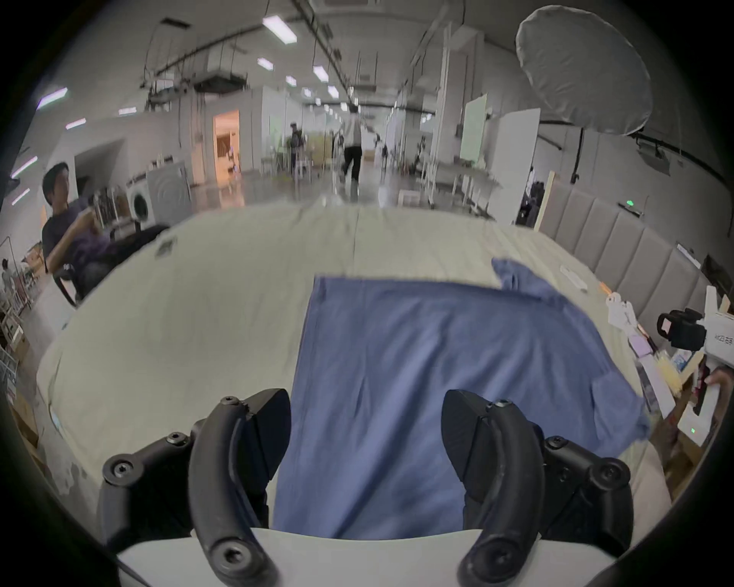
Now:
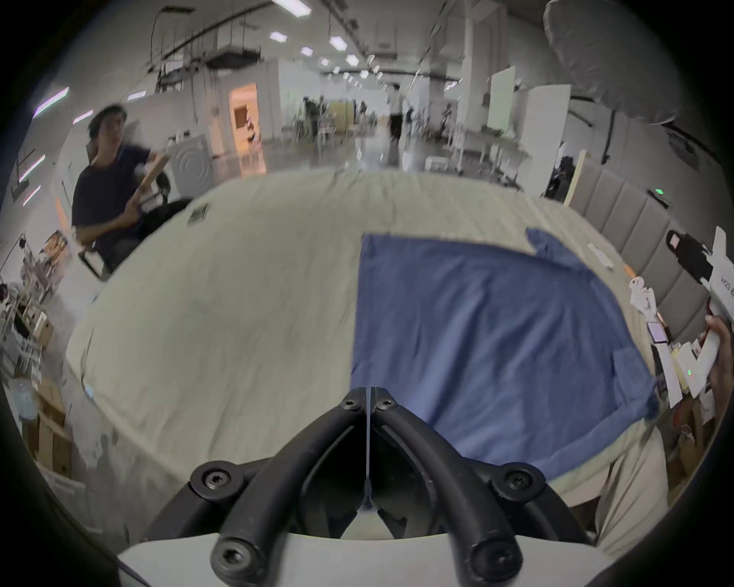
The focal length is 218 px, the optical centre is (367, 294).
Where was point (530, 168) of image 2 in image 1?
[500, 197]
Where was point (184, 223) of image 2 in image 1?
[152, 256]
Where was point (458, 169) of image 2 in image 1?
[430, 202]
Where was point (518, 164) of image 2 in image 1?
[489, 193]
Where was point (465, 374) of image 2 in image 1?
[413, 432]
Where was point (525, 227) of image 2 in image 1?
[491, 258]
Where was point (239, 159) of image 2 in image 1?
[218, 190]
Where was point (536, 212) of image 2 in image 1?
[504, 241]
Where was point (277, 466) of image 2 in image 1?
on the gripper
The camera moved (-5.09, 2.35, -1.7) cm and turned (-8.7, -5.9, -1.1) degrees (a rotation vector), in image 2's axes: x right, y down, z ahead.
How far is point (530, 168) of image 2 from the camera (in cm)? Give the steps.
Same point in image 1: (500, 197)
Lens distortion: too large to triangulate
Estimated depth ≈ 220.5 cm
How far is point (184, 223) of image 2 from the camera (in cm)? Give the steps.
Same point in image 1: (152, 256)
Lens distortion: too large to triangulate
Estimated depth ≈ 55.9 cm
